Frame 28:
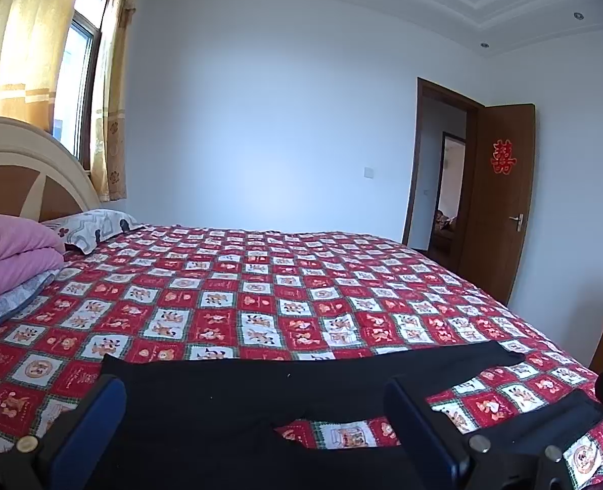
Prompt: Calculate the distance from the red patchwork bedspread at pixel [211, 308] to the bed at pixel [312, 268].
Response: Approx. 50.4cm.

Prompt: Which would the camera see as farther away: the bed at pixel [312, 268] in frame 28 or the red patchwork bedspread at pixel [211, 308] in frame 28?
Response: The bed.

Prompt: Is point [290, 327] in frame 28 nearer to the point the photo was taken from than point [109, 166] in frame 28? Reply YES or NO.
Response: YES.

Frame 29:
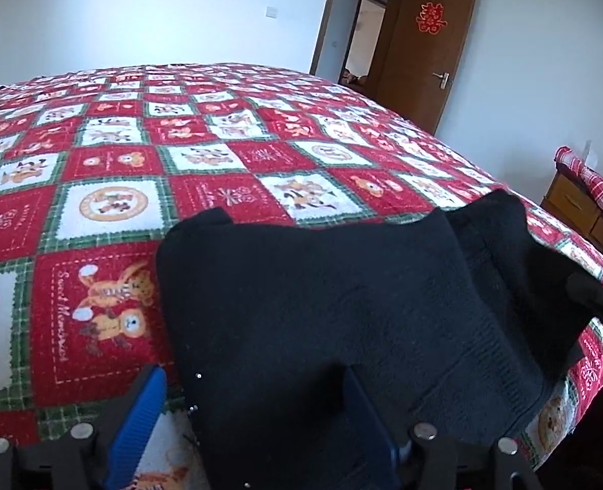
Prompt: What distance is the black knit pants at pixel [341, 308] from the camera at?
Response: Approx. 12.4cm.

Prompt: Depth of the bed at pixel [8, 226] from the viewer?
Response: Approx. 14.0cm.

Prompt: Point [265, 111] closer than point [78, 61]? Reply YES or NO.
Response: YES.

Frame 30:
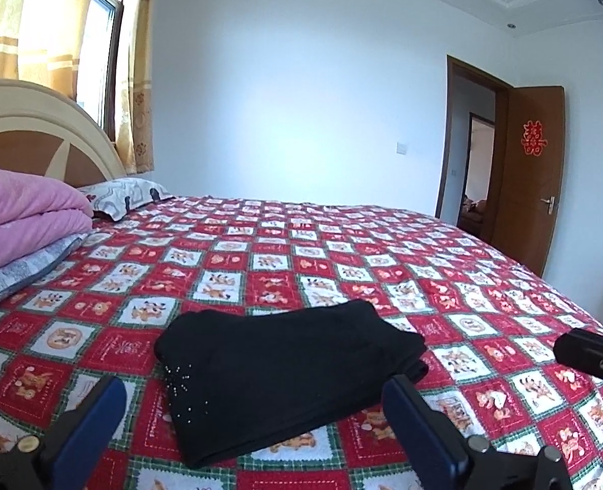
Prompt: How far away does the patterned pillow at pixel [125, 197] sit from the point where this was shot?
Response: Approx. 98.1cm.

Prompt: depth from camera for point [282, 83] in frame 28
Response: Approx. 230.7cm.

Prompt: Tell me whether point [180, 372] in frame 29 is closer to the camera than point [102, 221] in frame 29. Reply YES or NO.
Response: YES.

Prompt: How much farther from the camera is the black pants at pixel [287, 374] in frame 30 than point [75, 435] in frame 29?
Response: 22.5cm.

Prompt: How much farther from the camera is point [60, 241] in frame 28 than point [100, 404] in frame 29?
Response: 60.6cm.

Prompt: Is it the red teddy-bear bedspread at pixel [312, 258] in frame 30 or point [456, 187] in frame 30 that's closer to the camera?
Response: The red teddy-bear bedspread at pixel [312, 258] in frame 30.

